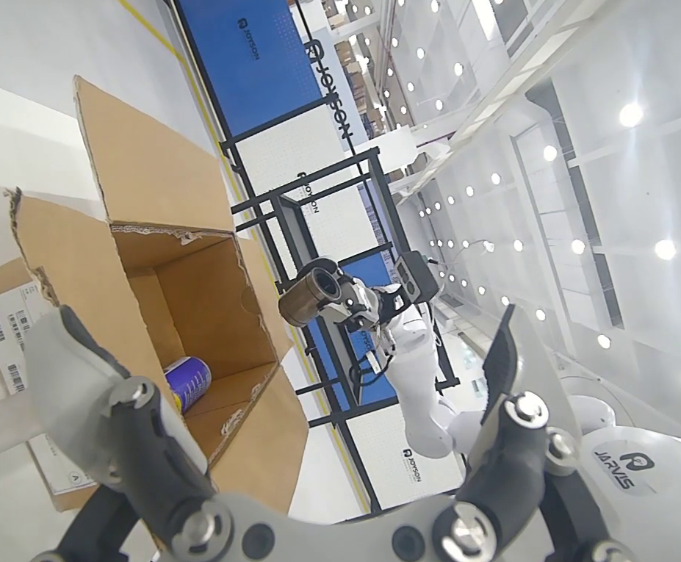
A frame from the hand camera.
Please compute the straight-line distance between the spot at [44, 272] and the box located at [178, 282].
0.43 m.
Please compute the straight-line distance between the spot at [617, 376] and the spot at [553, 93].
3.98 m.
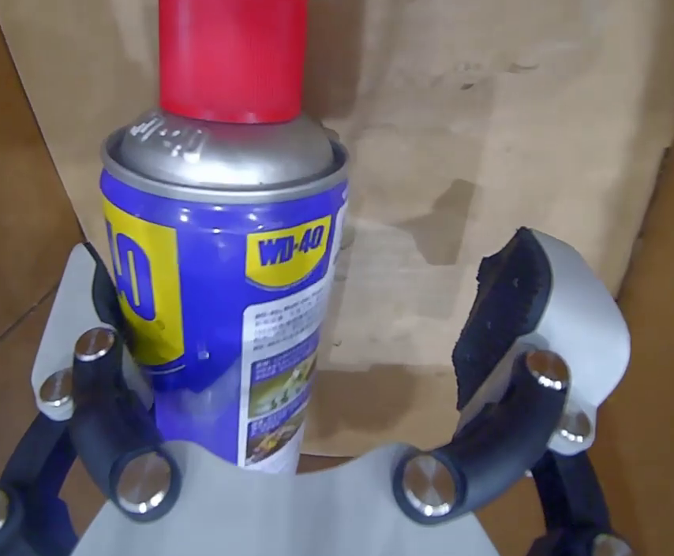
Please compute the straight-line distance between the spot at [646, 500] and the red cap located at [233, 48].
0.20 m.
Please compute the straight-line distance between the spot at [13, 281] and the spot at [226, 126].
0.10 m.
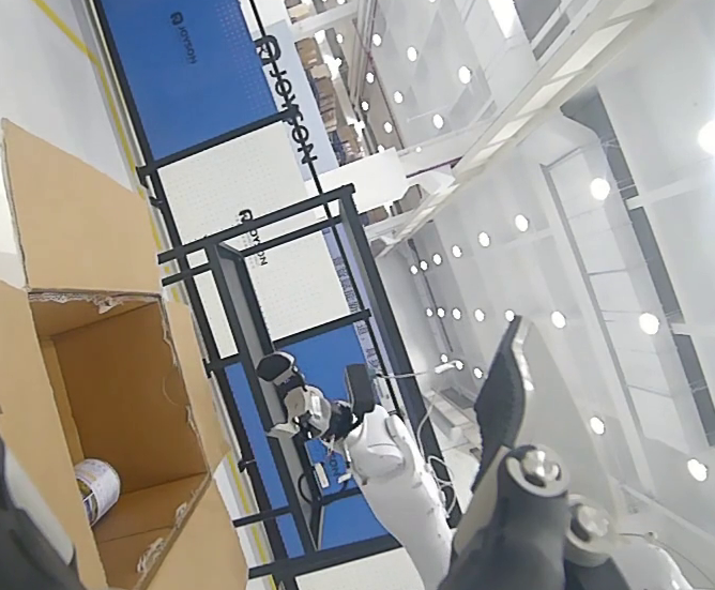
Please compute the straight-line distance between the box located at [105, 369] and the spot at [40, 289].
0.30 m.
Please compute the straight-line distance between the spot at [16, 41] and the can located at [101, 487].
2.49 m.
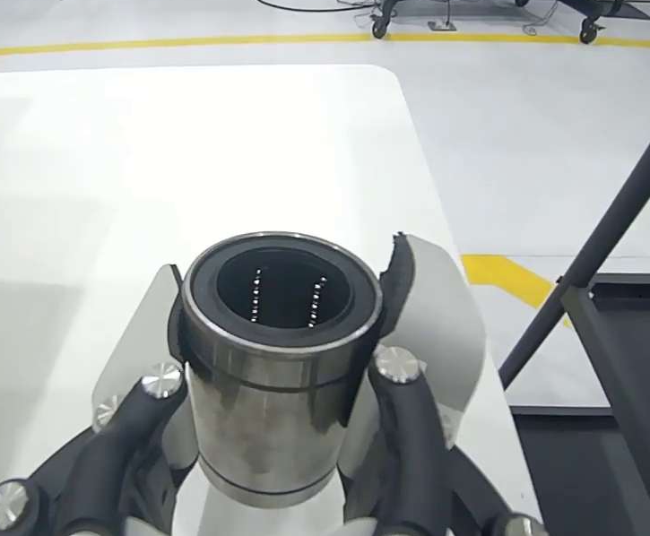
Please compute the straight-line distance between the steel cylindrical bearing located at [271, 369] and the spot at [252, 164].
0.24 m.
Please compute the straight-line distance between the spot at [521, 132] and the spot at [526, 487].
1.63 m.
